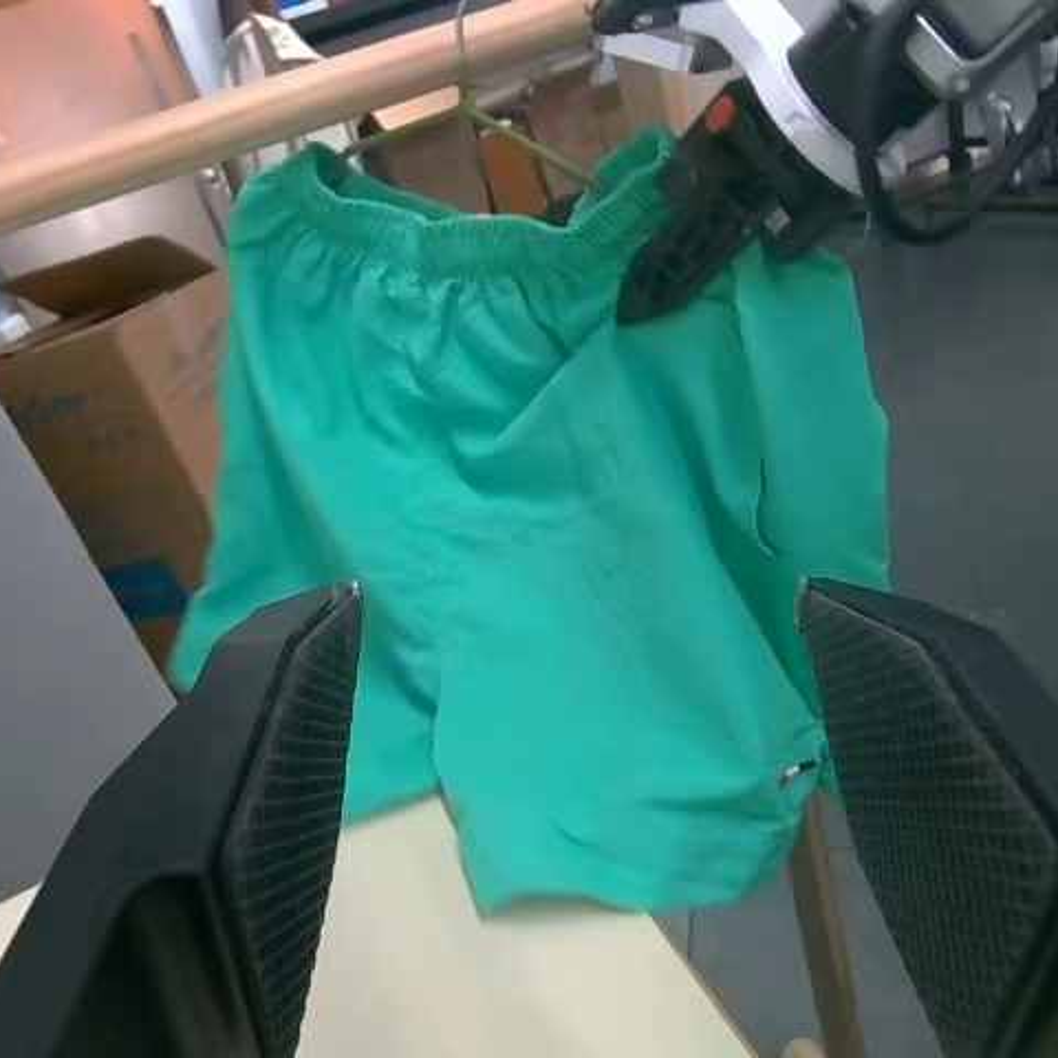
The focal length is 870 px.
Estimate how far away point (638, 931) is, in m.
0.335
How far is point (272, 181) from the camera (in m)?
0.397
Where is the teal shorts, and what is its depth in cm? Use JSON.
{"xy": [556, 505], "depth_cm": 40.4}
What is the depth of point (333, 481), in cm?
41.1
